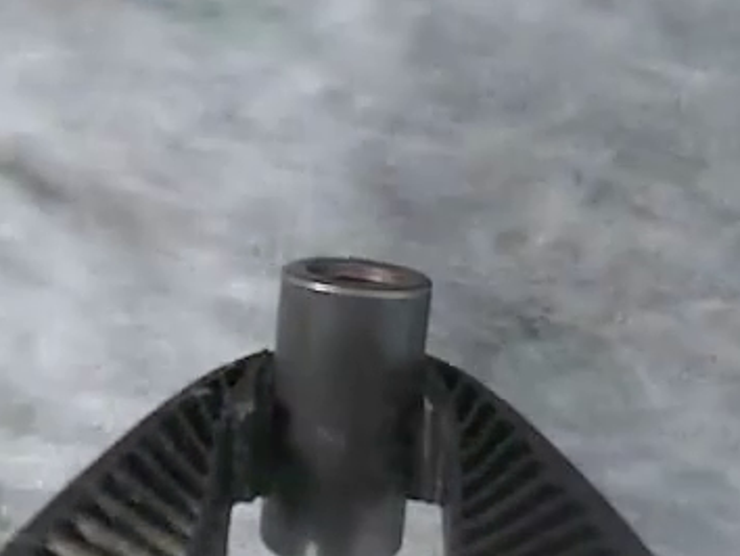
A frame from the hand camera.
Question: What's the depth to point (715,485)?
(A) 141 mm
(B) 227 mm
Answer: (A) 141 mm

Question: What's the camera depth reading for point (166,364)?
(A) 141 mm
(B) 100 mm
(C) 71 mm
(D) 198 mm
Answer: (A) 141 mm

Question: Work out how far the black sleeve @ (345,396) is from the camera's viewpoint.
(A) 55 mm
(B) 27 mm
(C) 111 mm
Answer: (C) 111 mm

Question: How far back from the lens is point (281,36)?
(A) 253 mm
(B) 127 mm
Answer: (B) 127 mm

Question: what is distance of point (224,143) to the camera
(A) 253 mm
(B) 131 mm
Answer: (B) 131 mm

